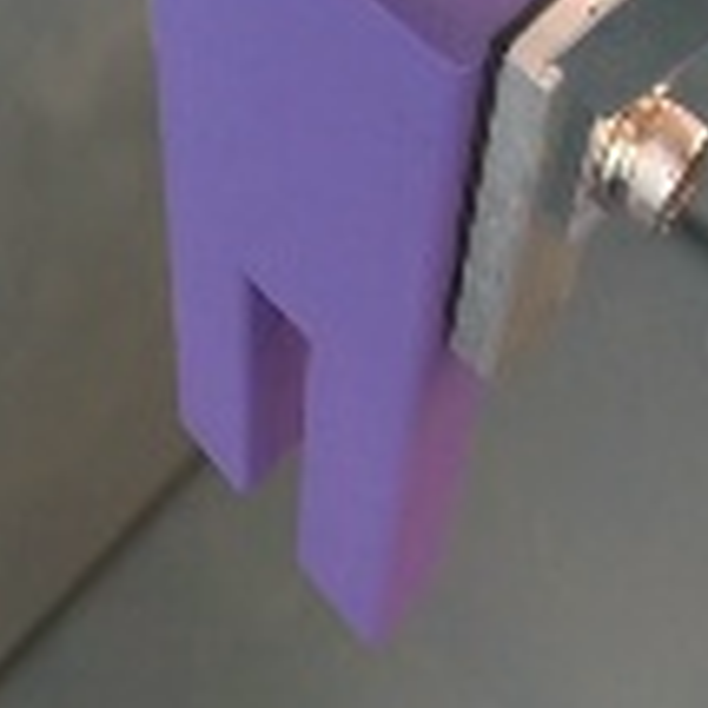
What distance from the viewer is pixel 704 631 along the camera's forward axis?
0.47 m

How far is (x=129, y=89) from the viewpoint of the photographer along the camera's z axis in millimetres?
463

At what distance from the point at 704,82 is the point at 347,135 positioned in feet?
1.63

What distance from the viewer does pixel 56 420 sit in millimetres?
444

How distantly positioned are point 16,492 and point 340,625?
5.79 inches

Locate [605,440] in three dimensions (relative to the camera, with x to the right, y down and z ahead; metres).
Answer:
(0.121, 0.031, 0.514)

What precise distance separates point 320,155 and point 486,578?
357mm

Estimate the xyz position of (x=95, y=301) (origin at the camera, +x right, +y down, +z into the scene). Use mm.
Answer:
(-115, -18, 454)

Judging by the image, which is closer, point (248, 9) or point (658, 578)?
point (248, 9)

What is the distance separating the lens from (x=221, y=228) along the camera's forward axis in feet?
0.53

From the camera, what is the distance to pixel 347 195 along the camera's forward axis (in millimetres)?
133

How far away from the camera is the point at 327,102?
0.421 feet

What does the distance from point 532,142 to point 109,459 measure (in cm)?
37.7

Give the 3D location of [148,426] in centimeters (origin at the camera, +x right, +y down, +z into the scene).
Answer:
(-9.5, 2.5, 47.1)

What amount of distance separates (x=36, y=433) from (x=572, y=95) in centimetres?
36.9

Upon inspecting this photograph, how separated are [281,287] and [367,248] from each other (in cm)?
2.4

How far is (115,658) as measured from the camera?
44.3 cm

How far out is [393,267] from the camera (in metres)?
0.13

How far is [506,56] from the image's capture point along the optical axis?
0.361ft
